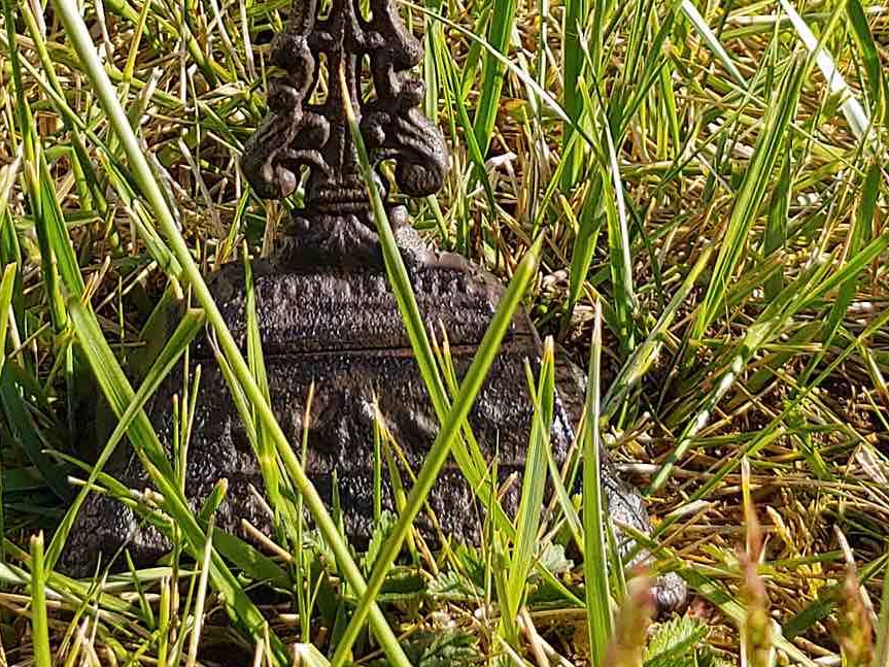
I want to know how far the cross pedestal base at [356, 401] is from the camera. ~0.637 m
